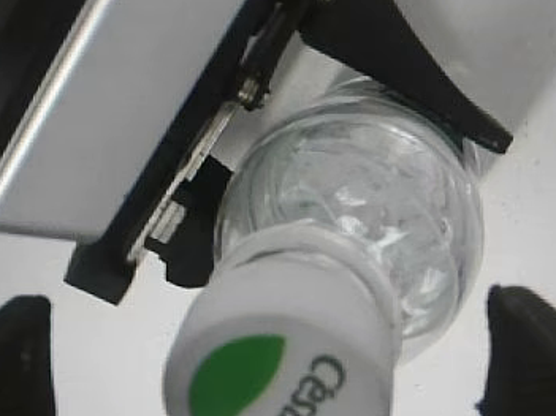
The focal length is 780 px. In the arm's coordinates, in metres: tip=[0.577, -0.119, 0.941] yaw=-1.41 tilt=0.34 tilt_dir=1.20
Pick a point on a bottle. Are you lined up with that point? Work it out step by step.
Bottle: pixel (325, 204)
Going straight down, the gripper lands at: (270, 353)
Offset right in the picture ~ 0.001 m
Offset up in the picture ~ 0.015 m
Picture right, in the arm's axes = (cos(yaw), sin(yaw)) = (cos(-1.41), sin(-1.41)) = (0.160, -0.987)
Picture up, in the arm's axes = (-sin(yaw), cos(yaw)) = (0.987, 0.160)
Move = offset right * picture right + offset up * picture up = 0.001 * (0.160, -0.987) + 0.015 * (0.987, 0.160) = (0.015, 0.001) m
Goal = tip + move = (0.577, -0.119) + (0.015, 0.001) = (0.592, -0.118) m
Distance to move = sqrt(0.015**2 + 0.001**2) = 0.015 m
Lined up (within 0.02 m)? 0.015 < 0.02, so yes
